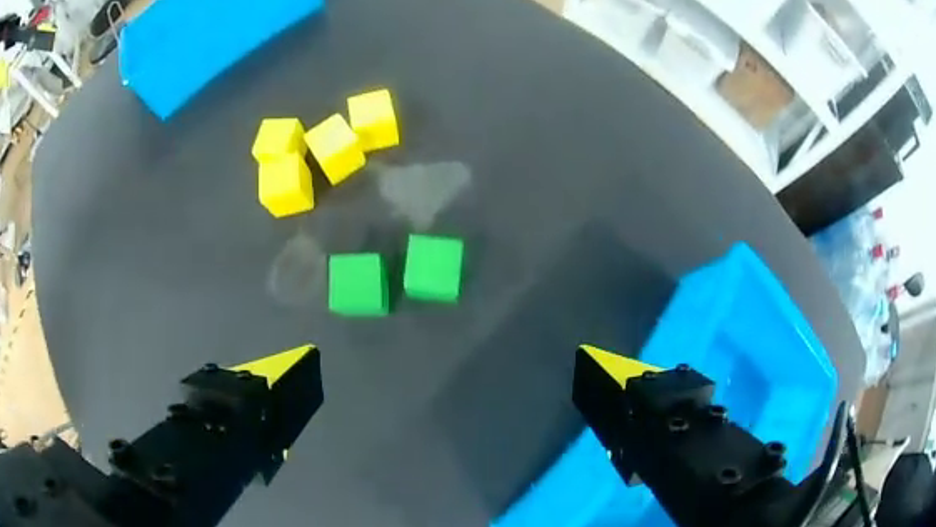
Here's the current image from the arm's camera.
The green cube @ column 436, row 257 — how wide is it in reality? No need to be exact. 30 mm.
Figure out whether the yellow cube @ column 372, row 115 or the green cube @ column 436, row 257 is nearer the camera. The green cube.
